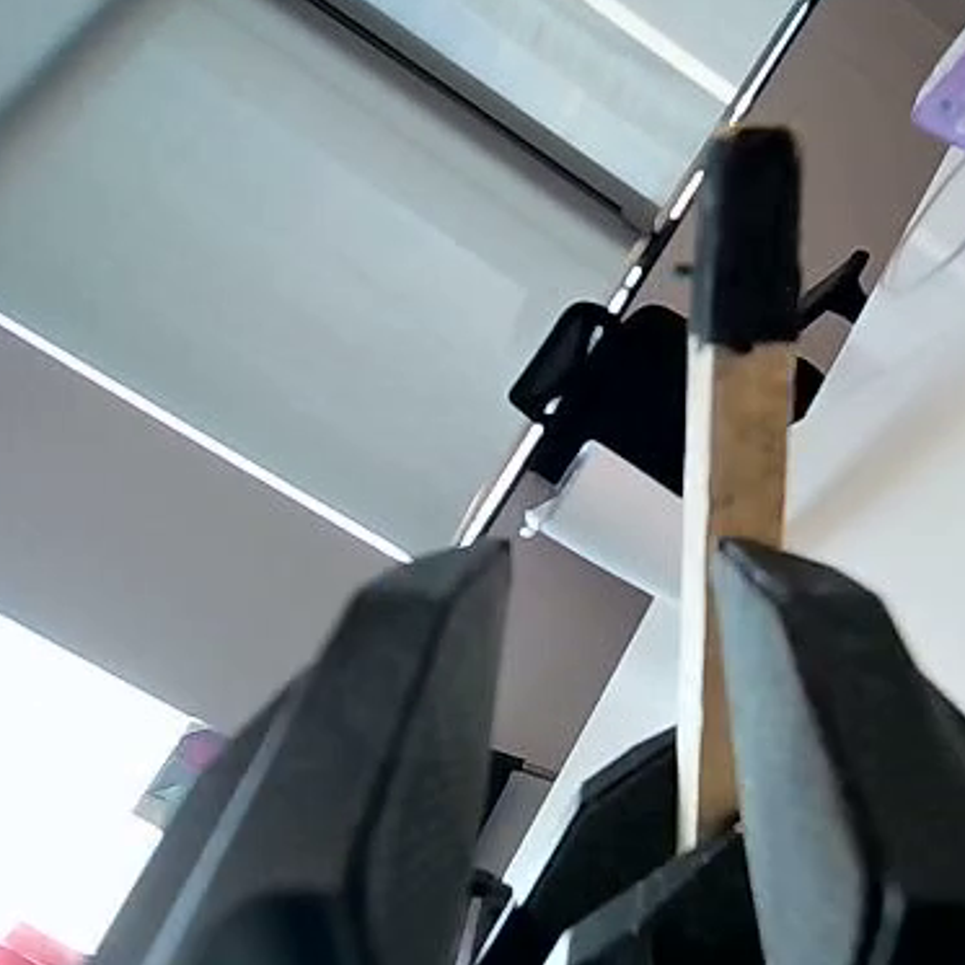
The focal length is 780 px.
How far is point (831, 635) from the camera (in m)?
0.072
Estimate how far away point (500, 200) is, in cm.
194.6
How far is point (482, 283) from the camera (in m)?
1.900
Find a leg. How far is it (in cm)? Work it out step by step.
Pixel: (738, 472)
Opposite edges: (683, 486), (784, 491)
Size in pixels = √((784 - 683)² + (491 - 486)²) = 101 px
Physical size ≈ 1.3 cm
Distance = focal length × physical size / size in pixels = 780 × 1.3 / 101 = 10.0 cm
